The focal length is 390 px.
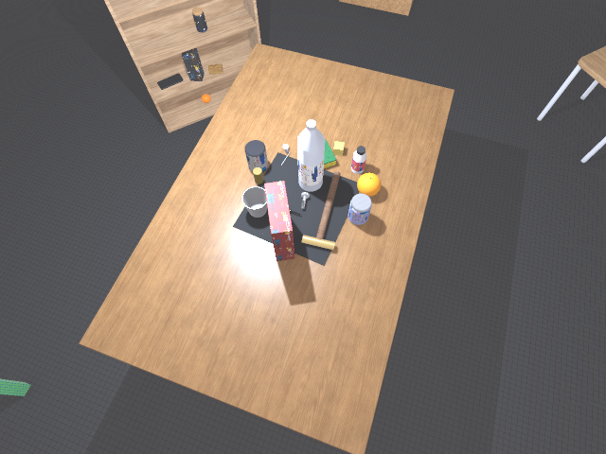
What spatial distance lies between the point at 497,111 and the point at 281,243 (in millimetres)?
2111

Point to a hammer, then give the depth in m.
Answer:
(325, 218), 1.330 m

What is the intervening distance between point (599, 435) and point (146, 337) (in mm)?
1967

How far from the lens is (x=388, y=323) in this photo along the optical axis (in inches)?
47.18

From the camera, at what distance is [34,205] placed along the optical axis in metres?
2.296

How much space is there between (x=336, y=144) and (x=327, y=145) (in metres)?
0.036

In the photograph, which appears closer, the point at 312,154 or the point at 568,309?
the point at 312,154

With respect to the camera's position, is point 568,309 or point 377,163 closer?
point 377,163

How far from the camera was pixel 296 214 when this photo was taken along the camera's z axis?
1.361 metres

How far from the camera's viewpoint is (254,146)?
137.1cm

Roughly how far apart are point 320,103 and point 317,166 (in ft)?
1.461

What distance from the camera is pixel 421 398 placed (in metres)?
1.806

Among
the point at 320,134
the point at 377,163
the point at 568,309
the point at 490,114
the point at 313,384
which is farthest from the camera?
the point at 490,114

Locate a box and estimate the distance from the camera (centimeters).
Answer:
[279,220], 111.7 centimeters

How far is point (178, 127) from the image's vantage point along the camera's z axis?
8.287 feet

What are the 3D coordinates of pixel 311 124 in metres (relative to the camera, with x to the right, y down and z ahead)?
(0.027, -0.303, 1.149)

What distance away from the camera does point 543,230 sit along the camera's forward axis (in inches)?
85.86

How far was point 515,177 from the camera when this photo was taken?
7.676 feet

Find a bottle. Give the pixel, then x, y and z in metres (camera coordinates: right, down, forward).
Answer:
(311, 157), at (0.025, -0.219, 1.227)

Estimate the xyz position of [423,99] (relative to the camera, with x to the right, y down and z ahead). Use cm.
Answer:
(49.7, -52.4, 160.3)
